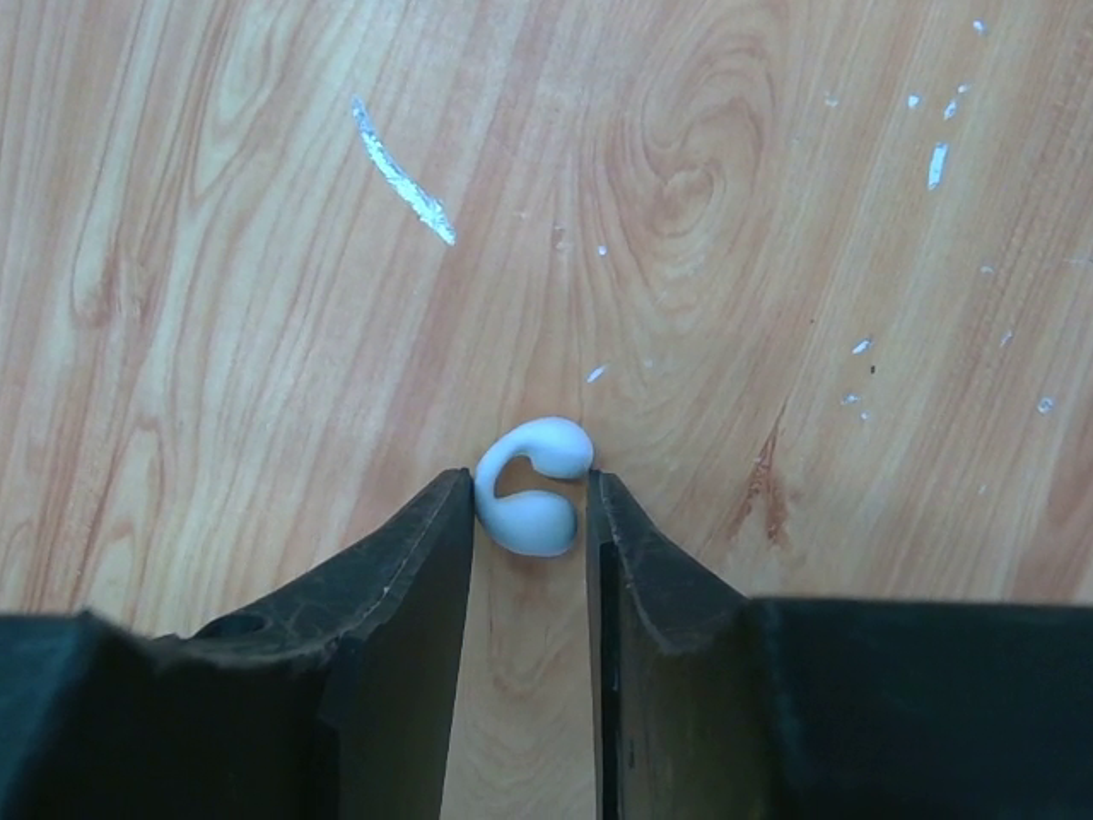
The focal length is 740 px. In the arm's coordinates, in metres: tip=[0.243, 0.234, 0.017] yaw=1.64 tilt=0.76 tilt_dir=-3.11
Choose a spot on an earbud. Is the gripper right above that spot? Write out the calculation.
Earbud: pixel (528, 520)
Going straight down, the gripper lands at: (520, 492)
Gap right in the picture ≈ 0.002 m
Gap up in the picture ≈ -0.006 m
Picture right, in the arm's axes = (cos(yaw), sin(yaw)) = (cos(1.64), sin(1.64)) = (-0.069, 0.998)
Picture up, in the arm's axes = (-sin(yaw), cos(yaw)) = (-0.998, -0.069)
Move = gap right * picture right + gap up * picture up = 0.002 * (-0.069, 0.998) + (-0.006) * (-0.998, -0.069) = (0.006, 0.002) m
Target = tip + move = (0.243, 0.234) + (0.006, 0.002) = (0.249, 0.236) m
Distance to move = sqrt(0.006^2 + 0.002^2) = 0.006 m
Lined up (within 0.02 m)? 0.006 < 0.02, so yes
